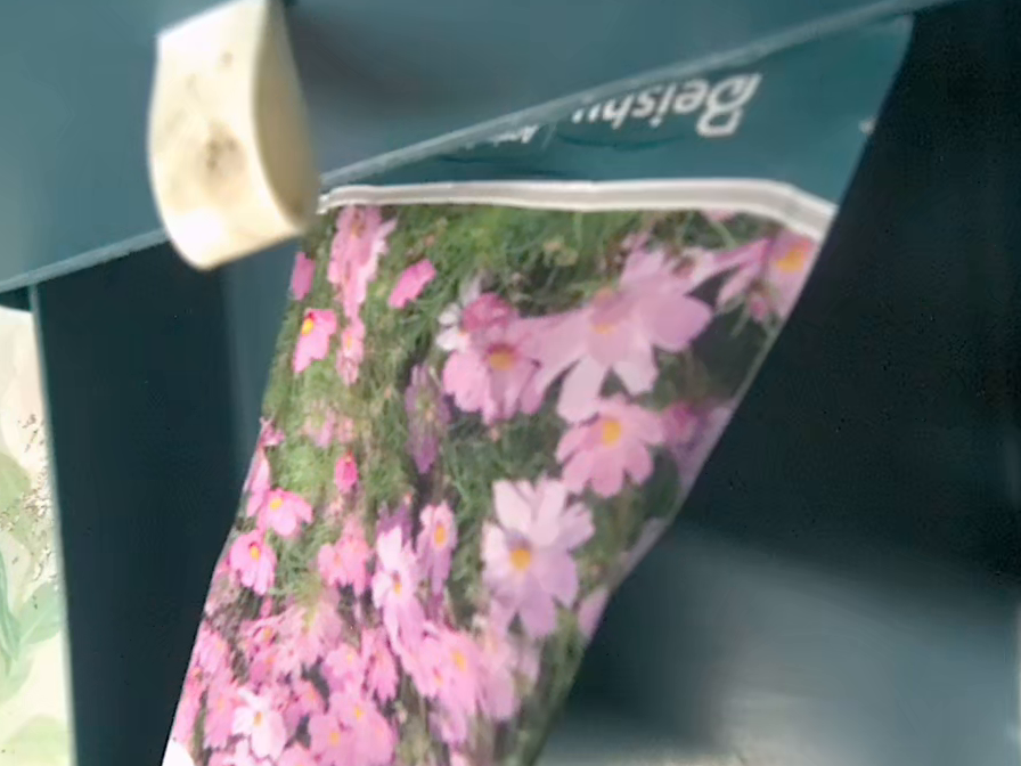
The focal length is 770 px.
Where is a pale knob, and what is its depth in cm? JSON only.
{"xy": [231, 129], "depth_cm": 6.6}
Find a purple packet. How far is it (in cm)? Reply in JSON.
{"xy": [489, 482], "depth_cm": 9.6}
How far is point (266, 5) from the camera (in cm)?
6.7
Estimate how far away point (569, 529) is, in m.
0.088
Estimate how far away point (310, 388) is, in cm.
13.1
